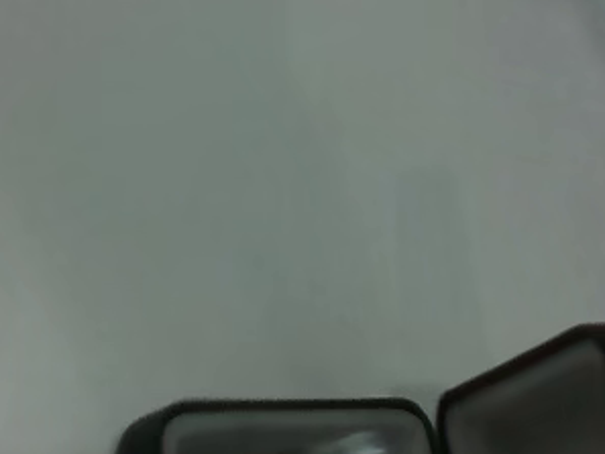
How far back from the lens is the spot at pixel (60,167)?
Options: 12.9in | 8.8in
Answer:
8.8in
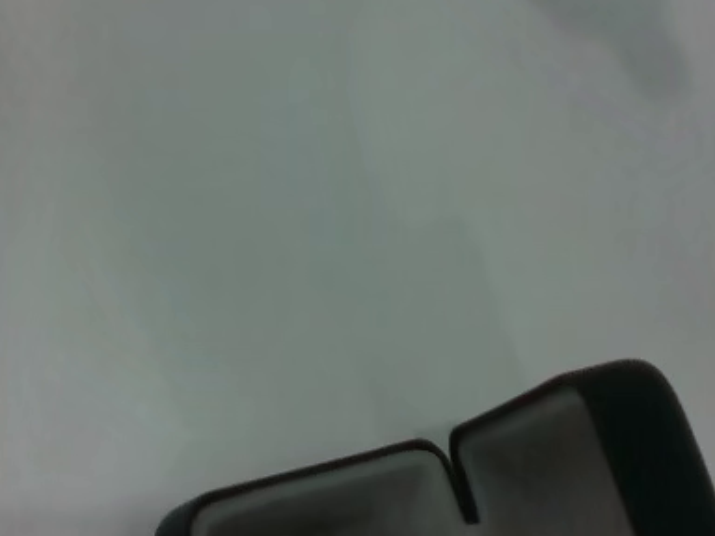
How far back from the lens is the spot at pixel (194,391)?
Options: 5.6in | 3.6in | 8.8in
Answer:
8.8in
